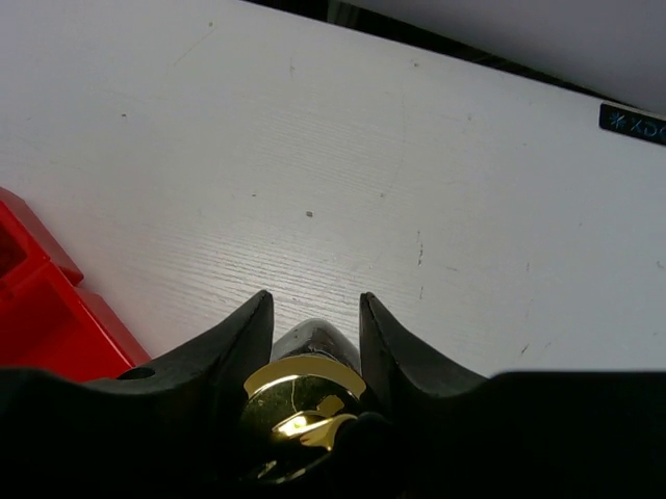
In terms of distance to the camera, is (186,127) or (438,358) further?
(186,127)

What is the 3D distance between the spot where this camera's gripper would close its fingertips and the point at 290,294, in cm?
22.2

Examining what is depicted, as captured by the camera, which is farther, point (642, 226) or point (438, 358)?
point (642, 226)

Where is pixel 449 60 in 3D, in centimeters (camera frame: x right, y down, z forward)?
(12.6, -21.2, 44.0)

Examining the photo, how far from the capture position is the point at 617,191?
418 mm

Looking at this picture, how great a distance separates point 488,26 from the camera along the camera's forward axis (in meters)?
0.42

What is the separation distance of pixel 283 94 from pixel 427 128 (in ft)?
0.50

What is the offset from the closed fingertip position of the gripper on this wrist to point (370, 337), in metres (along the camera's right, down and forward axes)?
(0.016, 0.004, -0.044)

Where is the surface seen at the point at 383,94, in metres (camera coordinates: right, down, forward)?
(0.052, -0.169, 0.424)

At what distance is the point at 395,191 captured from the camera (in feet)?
1.31

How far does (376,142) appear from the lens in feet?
1.35

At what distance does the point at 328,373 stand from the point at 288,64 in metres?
0.40

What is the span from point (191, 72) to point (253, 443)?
1.369 ft

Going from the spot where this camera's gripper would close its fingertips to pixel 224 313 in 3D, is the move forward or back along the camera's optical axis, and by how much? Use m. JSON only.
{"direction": "forward", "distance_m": 0.211}

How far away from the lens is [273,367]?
0.10 metres

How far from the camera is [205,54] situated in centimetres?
41.9

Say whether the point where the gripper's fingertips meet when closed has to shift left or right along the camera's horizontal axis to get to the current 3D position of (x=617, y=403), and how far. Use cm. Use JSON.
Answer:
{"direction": "right", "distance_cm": 2.9}

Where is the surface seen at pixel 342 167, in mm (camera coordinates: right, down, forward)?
(9, -86, 401)

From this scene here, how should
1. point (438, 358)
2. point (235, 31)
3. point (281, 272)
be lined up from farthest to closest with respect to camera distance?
point (235, 31)
point (281, 272)
point (438, 358)

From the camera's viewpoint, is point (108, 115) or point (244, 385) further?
point (108, 115)

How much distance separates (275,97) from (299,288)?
19.8 cm

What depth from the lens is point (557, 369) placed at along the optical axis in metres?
0.37

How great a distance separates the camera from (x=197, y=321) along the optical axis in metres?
0.36

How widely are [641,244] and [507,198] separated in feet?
0.47

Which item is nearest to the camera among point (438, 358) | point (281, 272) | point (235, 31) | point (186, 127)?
point (438, 358)

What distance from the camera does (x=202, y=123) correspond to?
40.1 centimetres

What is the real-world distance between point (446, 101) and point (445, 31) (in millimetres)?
87
